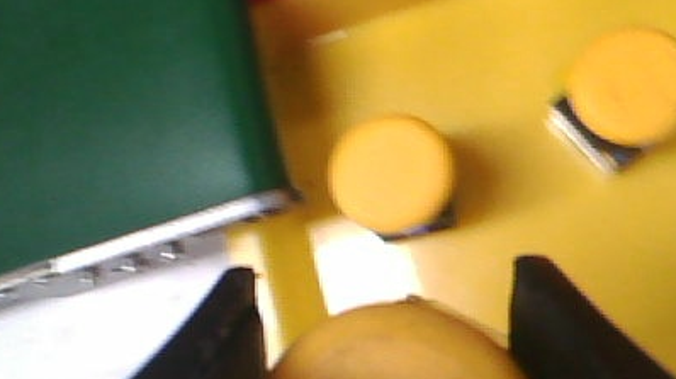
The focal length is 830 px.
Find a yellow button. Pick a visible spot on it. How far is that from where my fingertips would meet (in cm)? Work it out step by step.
Where the fingertips would meet: pixel (399, 329), depth ≈ 11.7 cm
Yellow button: pixel (389, 169), depth ≈ 25.9 cm
Forward = object depth - fingertip depth = 25.9 - 11.7 = 14.2 cm
Right of the fingertips ≈ 0.1 cm
Down from the fingertips ≈ -1.0 cm
Straight-line distance = sqrt(forward^2 + right^2 + down^2) = sqrt(14.2^2 + 0.1^2 + (-1.0)^2) = 14.2 cm
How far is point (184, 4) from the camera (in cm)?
29.0
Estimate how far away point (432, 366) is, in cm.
9.4
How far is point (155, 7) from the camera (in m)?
0.291
